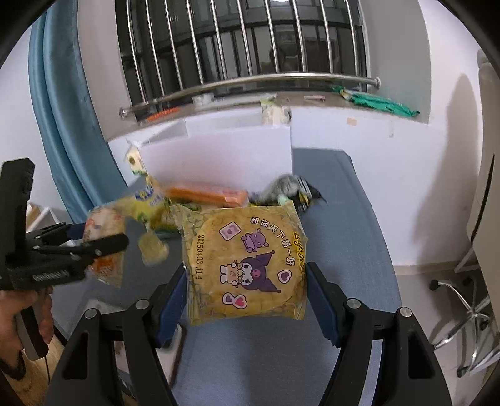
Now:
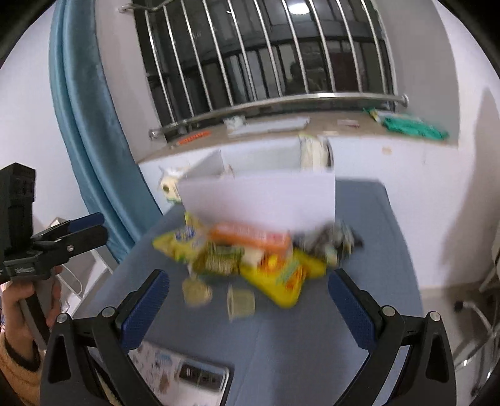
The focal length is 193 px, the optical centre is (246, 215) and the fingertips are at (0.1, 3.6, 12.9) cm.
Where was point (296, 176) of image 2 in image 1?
[252, 130]
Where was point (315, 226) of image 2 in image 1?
[271, 180]
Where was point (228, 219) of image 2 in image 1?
[187, 179]
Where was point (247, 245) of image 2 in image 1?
[203, 201]
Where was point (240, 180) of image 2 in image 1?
[197, 138]
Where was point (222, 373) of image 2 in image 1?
[174, 330]
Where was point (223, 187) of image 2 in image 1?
[182, 145]
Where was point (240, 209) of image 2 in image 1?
[198, 168]
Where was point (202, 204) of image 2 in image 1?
[163, 165]
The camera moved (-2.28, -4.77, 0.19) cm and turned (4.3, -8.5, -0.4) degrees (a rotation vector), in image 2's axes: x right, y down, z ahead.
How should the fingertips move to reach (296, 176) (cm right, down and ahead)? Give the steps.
In image 1: (252, 130)
Lens distortion: too large to triangulate
Depth ≈ 26.9 cm
Right of the camera ≈ 7.3 cm
Down from the camera ≈ -5.7 cm
Offset = (right, down, depth) - fingertips = (7.3, -5.7, 26.9) - (0.1, 3.6, 12.9) = (7.2, -9.3, 14.0) cm
Between the fingers? no
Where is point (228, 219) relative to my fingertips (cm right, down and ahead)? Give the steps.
In image 1: (187, 179)
Lens distortion: small
Without the rotation = (187, 179) rotated by (-4.3, 8.5, 0.4) degrees = (218, 194)
Shift in y = 194 - 219 = -25 px
Pixels from centre = 194 - 215 = -21 px
Depth = (focal length × move down - pixels from centre × move ahead) / shift = (193 × (-4.77) - (-21) × 0.19) / (-25) = (-920.61 - (-3.99)) / (-25) = -916.62 / (-25) = 36.7 cm
Right of the camera = (x - centre x) × depth / focal length = (228 - 246) × 36.7 / 193 = -3.4 cm
Down from the camera = (y - centre y) × depth / focal length = (219 - 215) × 36.7 / 193 = 0.8 cm
Offset = (right, down, depth) - fingertips = (-3.4, 0.8, 36.7) - (0.1, 3.6, 12.9) = (-3.5, -2.8, 23.8) cm
Between the fingers? no
